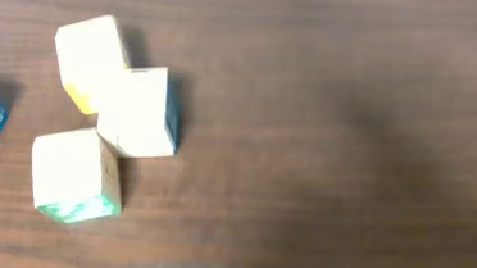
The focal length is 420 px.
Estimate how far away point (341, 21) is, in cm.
23.8
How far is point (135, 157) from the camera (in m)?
0.213
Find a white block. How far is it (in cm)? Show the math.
Location: (139, 113)
Edge pixels: (138, 69), (138, 157)
Size in pixels = 157 - 69 = 88 px
True size ≈ 4.1 cm
Distance from the camera = focal length × true size / size in pixels = 420 × 4.1 / 88 = 19.6 cm
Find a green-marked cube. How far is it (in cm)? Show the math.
Location: (77, 190)
Edge pixels: (68, 132), (81, 220)
Size in pixels = √((81 - 68)² + (220 - 132)²) = 89 px
True size ≈ 4.0 cm
Distance from the camera = focal length × true size / size in pixels = 420 × 4.0 / 89 = 18.9 cm
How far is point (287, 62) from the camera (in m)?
0.230
